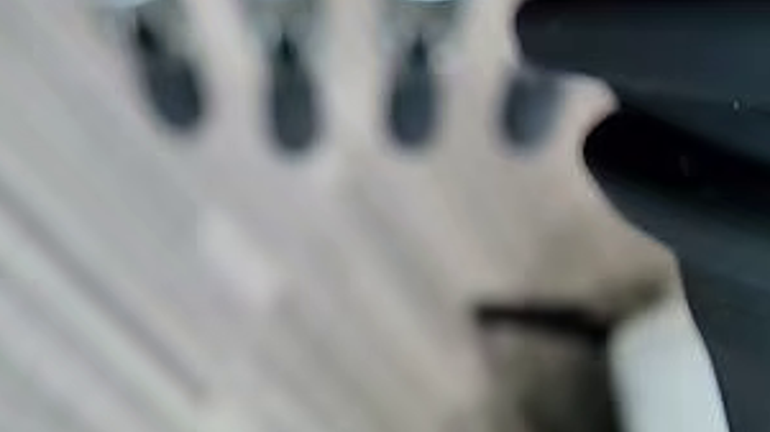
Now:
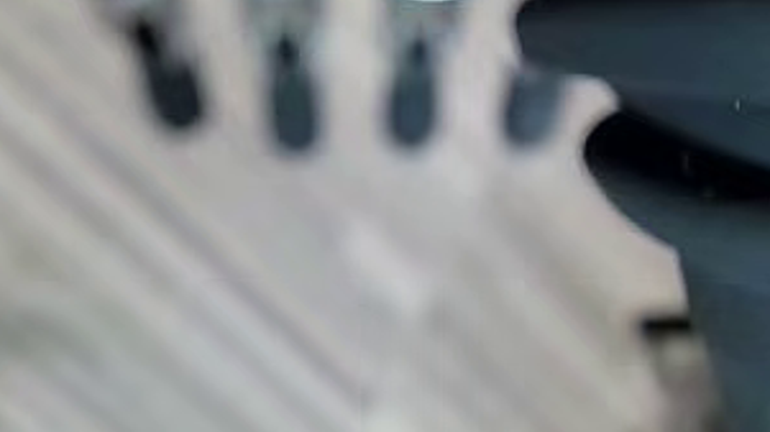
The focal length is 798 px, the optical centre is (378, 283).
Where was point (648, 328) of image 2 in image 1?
[482, 315]
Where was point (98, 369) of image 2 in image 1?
out of view
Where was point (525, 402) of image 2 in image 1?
[361, 391]
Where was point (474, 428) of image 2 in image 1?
[309, 418]
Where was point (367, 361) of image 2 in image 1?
[209, 353]
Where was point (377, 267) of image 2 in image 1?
[228, 254]
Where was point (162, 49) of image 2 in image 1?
on the gripper
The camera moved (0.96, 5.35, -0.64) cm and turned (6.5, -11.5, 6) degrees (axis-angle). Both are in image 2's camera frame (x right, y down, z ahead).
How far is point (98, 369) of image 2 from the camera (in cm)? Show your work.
Match in image 1: out of view, so can't triangulate
Depth: about 37.9 cm
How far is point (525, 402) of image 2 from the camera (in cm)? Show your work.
Match in image 1: (361, 391)
Lens distortion: small
With the camera's turn undone = (361, 391) rotated by (-6.5, 11.5, -6) degrees = (541, 481)
Shift in y = 481 - 402 = 79 px
Pixels from centre = 481 - 283 = 198 px
Depth = (focal length * move down - pixels from centre * move ahead) / shift = (798 * 5.35 - 198 * (-0.64)) / 79 = (4269.3 - (-126.72)) / 79 = 4396.02 / 79 = 55.6 cm
